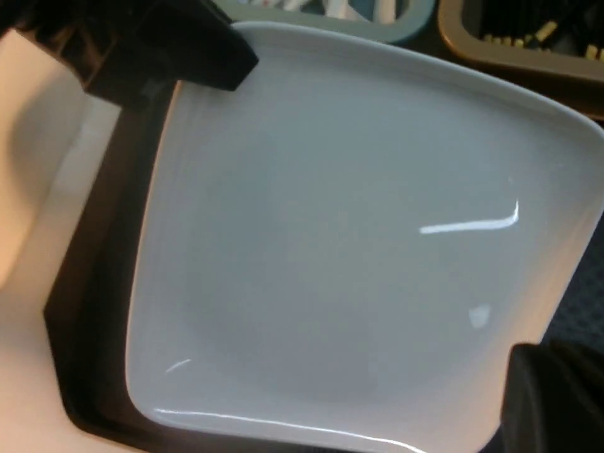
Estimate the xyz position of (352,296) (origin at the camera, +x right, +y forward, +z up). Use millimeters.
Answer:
(30, 332, -41)

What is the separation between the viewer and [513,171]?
11.91 inches

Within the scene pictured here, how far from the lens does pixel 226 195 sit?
30.6cm

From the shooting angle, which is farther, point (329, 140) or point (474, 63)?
point (474, 63)

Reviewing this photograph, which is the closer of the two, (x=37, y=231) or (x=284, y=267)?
(x=284, y=267)

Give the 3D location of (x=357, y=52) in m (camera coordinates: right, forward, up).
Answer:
(0.026, 0.274, 0.083)

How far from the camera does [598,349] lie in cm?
36.1

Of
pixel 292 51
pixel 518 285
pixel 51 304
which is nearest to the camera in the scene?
pixel 292 51

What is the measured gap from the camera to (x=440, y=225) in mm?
317

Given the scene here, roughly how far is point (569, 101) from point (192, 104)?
267mm

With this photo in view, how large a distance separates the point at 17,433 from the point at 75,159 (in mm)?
213

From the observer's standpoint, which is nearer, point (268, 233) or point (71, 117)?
point (268, 233)

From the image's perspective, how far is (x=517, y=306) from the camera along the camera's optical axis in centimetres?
33.1

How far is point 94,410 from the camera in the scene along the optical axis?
414 millimetres

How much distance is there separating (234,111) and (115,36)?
0.272 ft

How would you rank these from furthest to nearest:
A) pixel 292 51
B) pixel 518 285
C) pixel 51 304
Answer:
pixel 51 304
pixel 518 285
pixel 292 51

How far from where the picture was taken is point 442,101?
28.5 cm

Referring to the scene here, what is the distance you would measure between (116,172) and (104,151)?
0.042 meters

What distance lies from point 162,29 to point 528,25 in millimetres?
311

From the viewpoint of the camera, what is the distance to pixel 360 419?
35.5 cm

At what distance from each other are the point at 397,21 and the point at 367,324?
0.197m

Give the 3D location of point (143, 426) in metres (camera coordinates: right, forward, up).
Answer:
(-0.109, 0.404, -0.139)

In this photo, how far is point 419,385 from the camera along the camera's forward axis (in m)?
0.351
